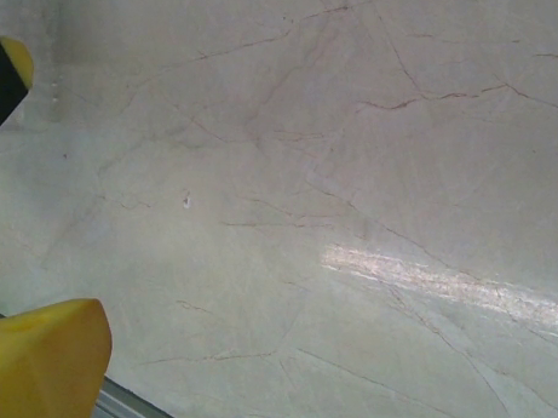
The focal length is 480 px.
> Would nudging the camera rightward bring the bottle at x=11, y=3 closer to the middle of the view?
no
> Quick one, camera's view: which side of the bottle at x=11, y=3 is farther from the gripper, left or right?
left
